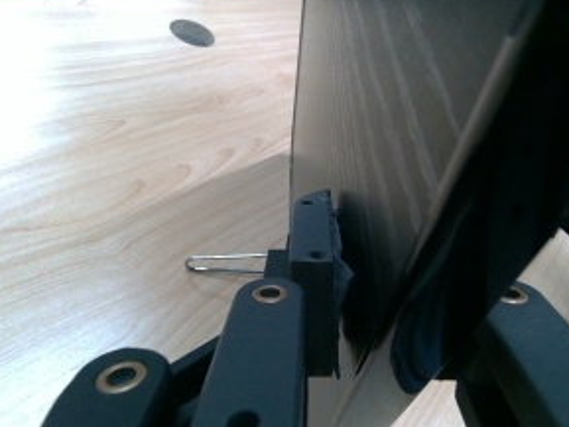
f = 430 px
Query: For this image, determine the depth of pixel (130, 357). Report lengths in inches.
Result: Estimated at 2.5 in.
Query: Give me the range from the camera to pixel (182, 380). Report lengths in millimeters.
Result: 70 mm or so.
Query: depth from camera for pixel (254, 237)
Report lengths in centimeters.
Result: 33.7 cm or so.
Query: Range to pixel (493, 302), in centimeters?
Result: It's roughly 5.8 cm from the lens.
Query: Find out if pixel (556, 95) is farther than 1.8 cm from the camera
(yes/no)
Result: Yes
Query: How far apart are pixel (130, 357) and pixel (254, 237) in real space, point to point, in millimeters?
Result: About 273 mm apart.
